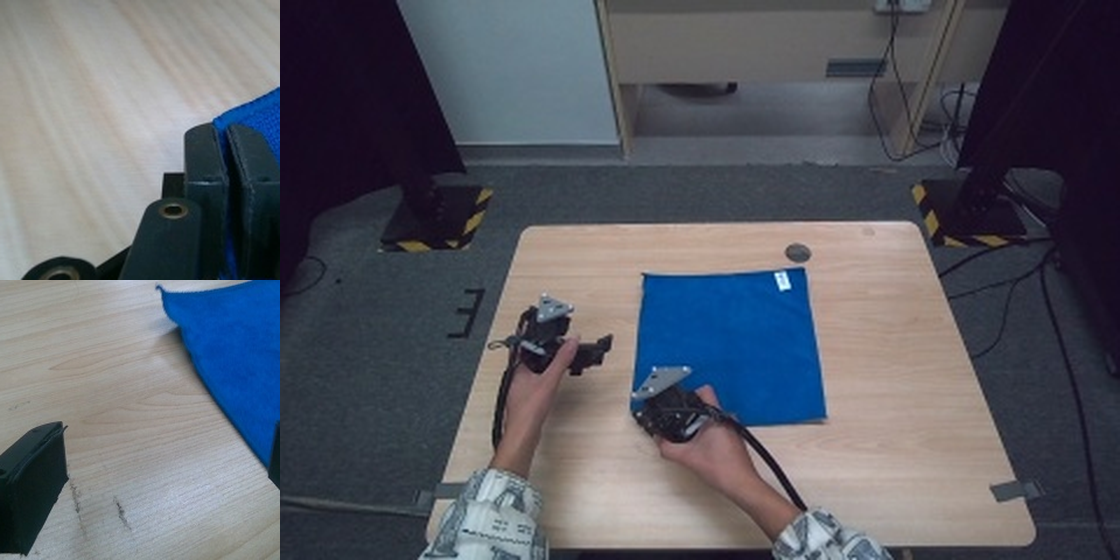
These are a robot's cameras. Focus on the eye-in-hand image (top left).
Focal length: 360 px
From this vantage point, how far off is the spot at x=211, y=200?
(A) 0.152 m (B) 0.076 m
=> B
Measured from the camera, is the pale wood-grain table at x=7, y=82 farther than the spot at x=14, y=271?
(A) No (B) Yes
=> B
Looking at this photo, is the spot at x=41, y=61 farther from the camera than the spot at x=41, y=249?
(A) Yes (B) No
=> A
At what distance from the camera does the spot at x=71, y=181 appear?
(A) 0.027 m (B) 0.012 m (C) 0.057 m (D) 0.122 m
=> D
